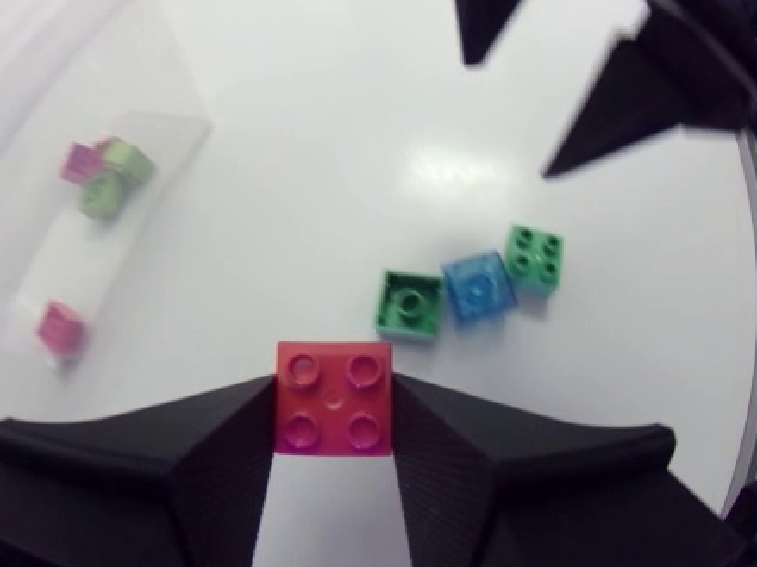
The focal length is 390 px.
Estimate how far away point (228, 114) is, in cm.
30.2
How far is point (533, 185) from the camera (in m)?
0.22
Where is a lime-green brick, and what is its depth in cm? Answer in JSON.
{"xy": [533, 247], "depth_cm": 19.2}
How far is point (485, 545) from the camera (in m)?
0.04
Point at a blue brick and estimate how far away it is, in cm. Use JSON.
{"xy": [476, 281], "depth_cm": 19.2}
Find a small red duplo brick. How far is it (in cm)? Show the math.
Pixel: (331, 374)
Edge pixels: (333, 343), (333, 454)
Span in the image = 454 - 343 = 111 px
Physical span: about 3.0 cm
Distance = focal length * physical span / span in the image = 390 * 3.0 / 111 = 10.5 cm
